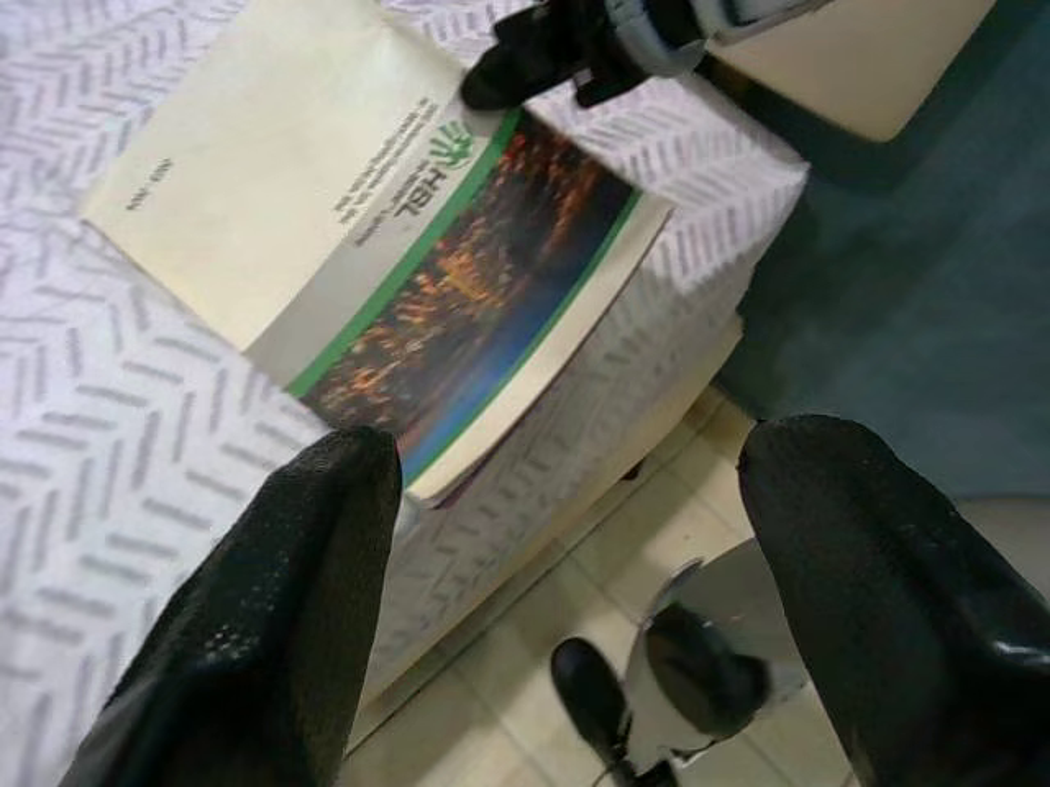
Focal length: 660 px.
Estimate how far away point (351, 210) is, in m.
0.370
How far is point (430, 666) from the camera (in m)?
0.727
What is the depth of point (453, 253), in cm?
36.2
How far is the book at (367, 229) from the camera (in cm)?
35.5
